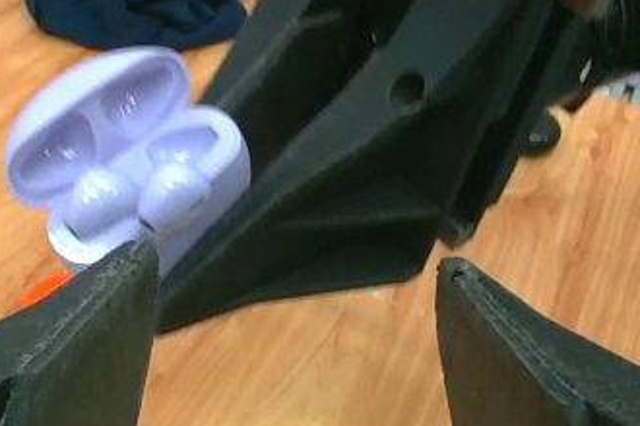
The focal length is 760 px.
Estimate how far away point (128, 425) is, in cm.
12.9
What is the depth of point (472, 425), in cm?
11.5
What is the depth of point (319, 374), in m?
0.439
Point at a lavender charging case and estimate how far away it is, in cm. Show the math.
Position in the image: (117, 111)
Edge pixels: (57, 79), (191, 243)
Size in pixels = √((191 − 57)² + (243 − 79)²) = 212 px
Physical size ≈ 4.6 cm
Depth = focal length × physical size ÷ size in pixels = 760 × 4.6 ÷ 212 = 16.5 cm
